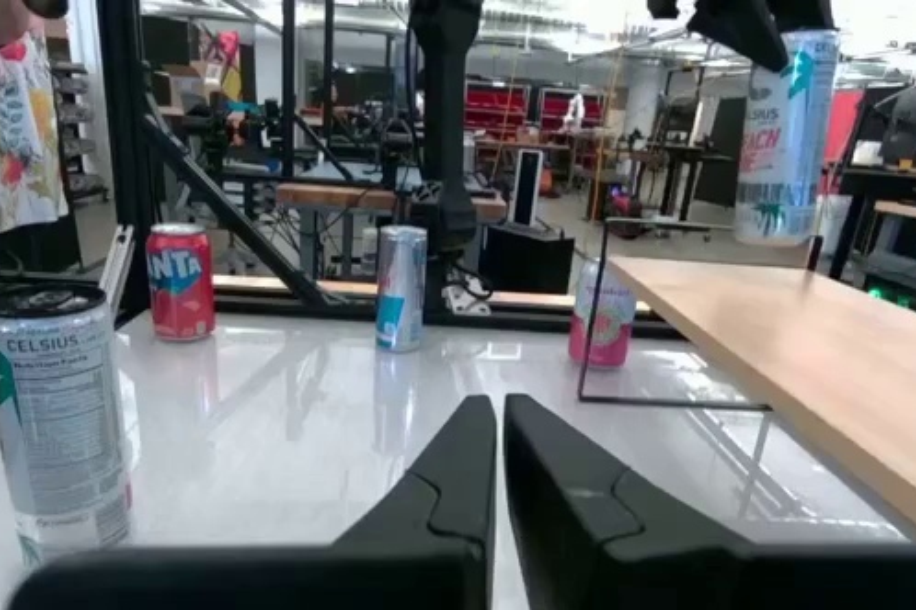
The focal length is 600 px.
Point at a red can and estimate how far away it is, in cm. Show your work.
Position in the image: (177, 241)
Opposite edges: (177, 225), (184, 339)
Size in the image = √((184 - 177)² + (339 - 225)²) = 114 px
Real size ≈ 12.3 cm
Distance from the camera = focal length · real size / size in the image = 600 · 12.3 / 114 = 64.7 cm
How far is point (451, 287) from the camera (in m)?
0.818
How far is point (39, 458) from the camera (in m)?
0.286
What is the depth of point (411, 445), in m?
0.486
